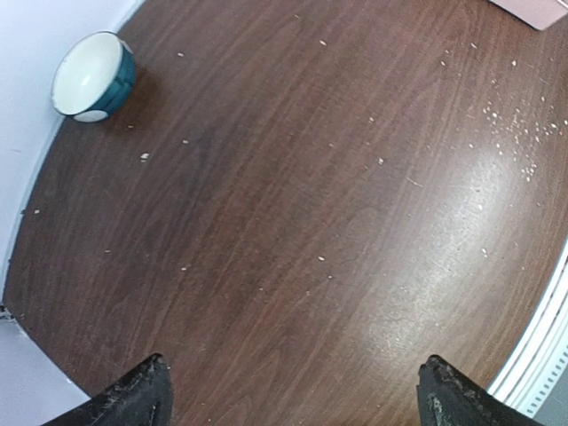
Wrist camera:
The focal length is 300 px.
Determine the axial distance between the fingertips and the blue bowl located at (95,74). [cm] Answer in a sentence.
Answer:
The blue bowl lies ahead of the gripper tips, along the gripper axis, by 27.5 cm.
How should the TCP move vertically in its camera image, up or down, to point straight at the blue bowl? Answer in a sentence.
Answer:
For pointing at the blue bowl, the required shift in the wrist image is up.
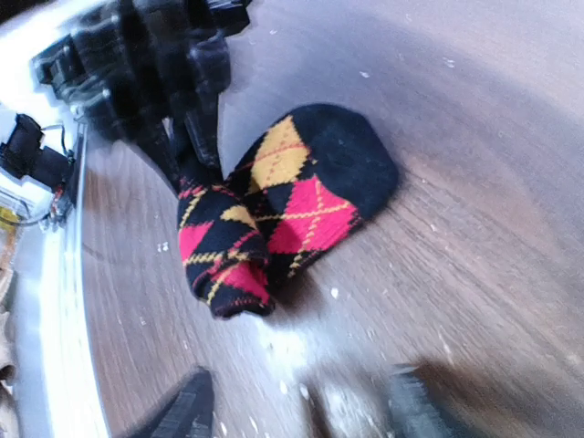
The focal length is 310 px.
Determine the axial distance between the fingertips and the argyle sock located at (319,173). [cm] Answer in a sentence.
Answer:
The argyle sock located at (319,173) lies ahead of the gripper tips, along the gripper axis, by 6.9 cm.
How should the TCP move vertically in its camera image, up or down, to point straight at the argyle sock located at (319,173)? Answer in a sentence.
Answer:
For pointing at the argyle sock located at (319,173), the required shift in the wrist image is up.
